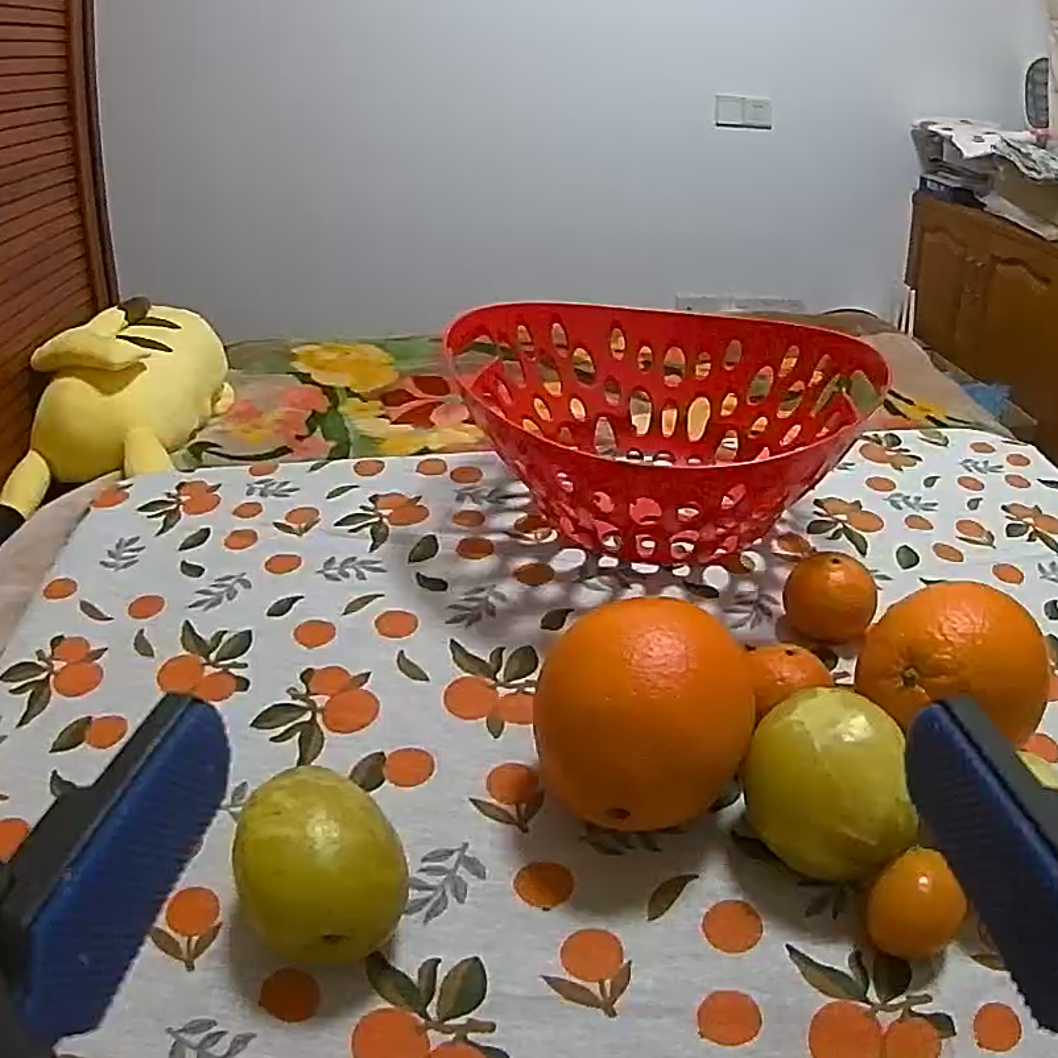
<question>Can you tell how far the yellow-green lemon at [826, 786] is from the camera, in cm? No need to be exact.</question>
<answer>About 24 cm.</answer>
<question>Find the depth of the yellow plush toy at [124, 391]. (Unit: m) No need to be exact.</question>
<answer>About 0.93 m.</answer>
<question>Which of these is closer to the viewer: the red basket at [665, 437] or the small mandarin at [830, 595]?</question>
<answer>The small mandarin.</answer>
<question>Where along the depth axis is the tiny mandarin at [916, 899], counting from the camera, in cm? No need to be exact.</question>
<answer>About 21 cm.</answer>
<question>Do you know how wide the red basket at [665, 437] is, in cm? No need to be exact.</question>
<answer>About 17 cm.</answer>
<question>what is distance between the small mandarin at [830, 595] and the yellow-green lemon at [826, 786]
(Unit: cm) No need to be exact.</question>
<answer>About 14 cm.</answer>
